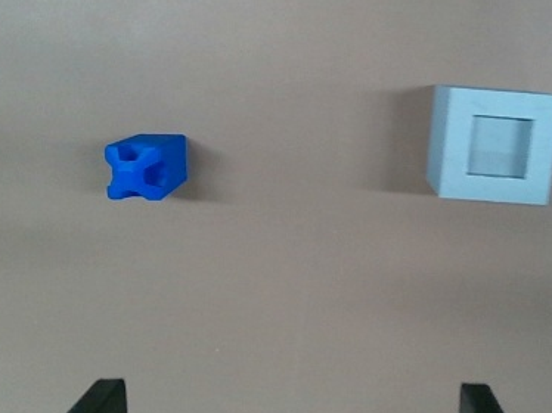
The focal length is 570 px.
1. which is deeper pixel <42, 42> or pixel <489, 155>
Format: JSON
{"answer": "pixel <42, 42>"}
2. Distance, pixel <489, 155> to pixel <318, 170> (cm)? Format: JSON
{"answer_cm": 16.2}
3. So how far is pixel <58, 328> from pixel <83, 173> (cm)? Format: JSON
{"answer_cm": 16.6}
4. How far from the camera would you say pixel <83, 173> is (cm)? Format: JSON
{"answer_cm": 56.4}
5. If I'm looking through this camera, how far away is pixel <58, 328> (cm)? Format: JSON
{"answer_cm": 60.7}
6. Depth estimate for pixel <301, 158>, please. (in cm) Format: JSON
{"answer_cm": 53.9}
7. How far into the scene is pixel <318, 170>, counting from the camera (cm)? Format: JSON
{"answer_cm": 54.0}
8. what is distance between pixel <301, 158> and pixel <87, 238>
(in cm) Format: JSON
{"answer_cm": 22.5}
